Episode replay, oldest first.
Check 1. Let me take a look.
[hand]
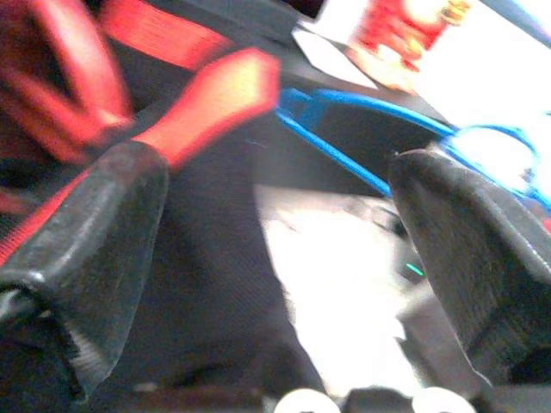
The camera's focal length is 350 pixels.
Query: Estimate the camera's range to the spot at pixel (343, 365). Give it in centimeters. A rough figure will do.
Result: around 89 cm
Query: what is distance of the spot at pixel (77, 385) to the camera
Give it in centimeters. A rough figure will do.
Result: around 6 cm
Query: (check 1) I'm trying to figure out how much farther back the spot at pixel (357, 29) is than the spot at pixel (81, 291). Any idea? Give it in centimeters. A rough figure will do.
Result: around 95 cm
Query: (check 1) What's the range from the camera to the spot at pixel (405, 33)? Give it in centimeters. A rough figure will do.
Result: around 95 cm
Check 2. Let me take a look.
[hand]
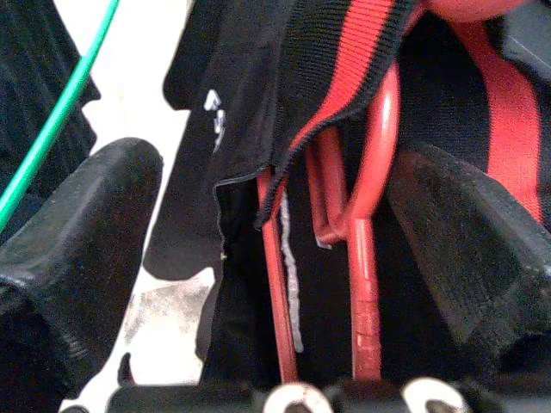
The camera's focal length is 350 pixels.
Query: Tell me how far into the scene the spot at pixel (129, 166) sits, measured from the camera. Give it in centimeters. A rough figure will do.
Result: around 8 cm
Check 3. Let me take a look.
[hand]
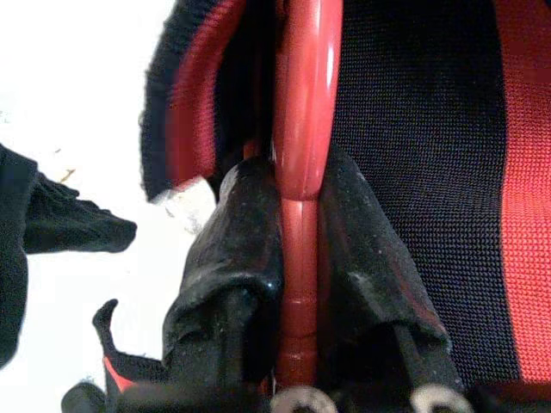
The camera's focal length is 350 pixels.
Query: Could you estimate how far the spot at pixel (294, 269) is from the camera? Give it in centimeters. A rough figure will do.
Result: around 6 cm
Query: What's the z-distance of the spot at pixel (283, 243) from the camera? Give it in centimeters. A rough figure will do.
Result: around 6 cm
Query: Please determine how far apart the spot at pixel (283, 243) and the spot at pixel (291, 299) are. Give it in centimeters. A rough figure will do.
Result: around 1 cm
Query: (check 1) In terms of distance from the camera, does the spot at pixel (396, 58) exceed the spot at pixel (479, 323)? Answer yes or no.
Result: yes
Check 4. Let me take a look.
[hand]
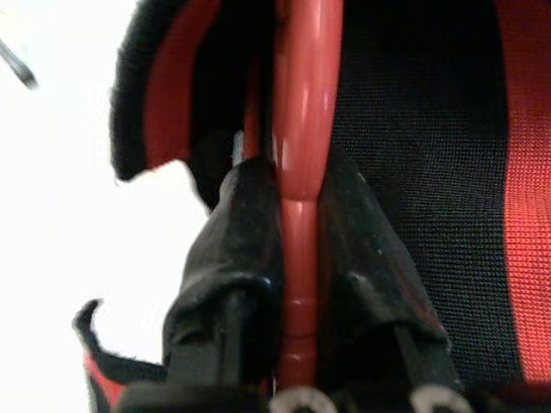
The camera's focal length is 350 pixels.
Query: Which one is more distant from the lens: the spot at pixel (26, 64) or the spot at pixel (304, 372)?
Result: the spot at pixel (26, 64)
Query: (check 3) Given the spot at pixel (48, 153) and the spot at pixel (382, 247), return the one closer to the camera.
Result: the spot at pixel (382, 247)
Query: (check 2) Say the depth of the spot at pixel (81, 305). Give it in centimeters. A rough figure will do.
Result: around 6 cm
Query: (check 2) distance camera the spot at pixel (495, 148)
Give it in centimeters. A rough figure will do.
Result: around 10 cm
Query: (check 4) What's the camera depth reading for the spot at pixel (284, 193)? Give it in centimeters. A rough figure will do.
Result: around 6 cm
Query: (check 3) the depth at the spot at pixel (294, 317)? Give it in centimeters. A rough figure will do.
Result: around 6 cm
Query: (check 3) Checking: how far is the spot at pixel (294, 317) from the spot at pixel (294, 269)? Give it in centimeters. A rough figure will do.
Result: around 1 cm
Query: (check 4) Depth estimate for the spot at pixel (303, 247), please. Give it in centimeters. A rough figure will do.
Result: around 6 cm
